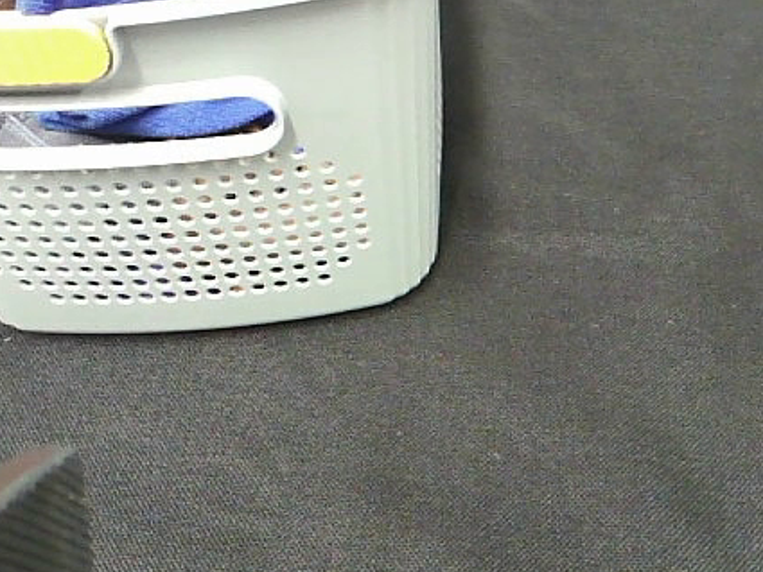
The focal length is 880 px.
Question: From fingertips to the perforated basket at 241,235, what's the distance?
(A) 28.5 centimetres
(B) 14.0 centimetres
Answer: (A)

